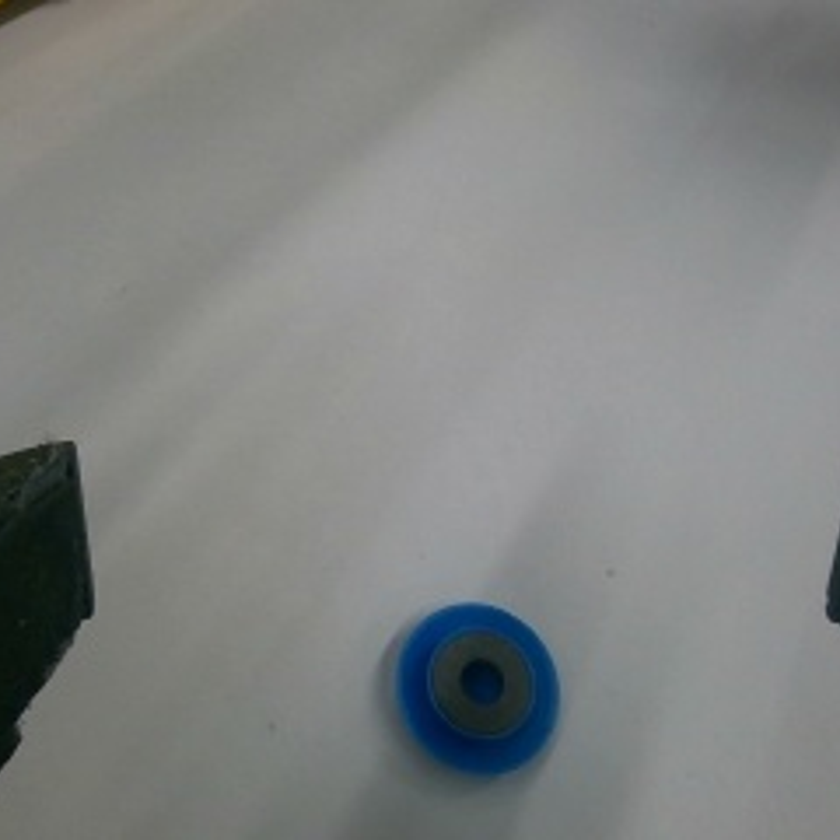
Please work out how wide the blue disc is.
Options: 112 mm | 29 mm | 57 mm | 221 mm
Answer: 29 mm
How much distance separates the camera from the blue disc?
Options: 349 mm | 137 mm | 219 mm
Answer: 137 mm
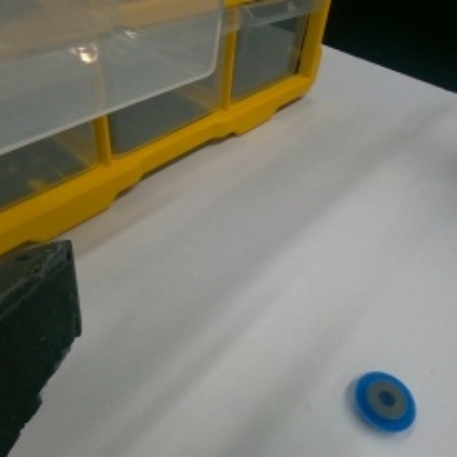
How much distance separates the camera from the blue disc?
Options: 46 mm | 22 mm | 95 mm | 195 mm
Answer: 195 mm
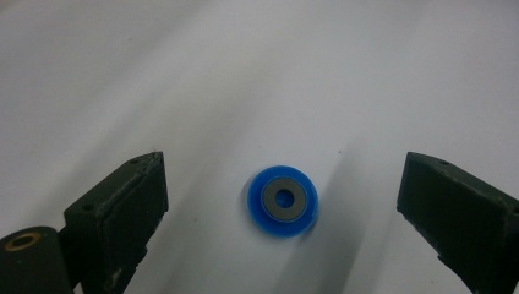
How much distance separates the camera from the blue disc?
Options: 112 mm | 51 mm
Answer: 112 mm
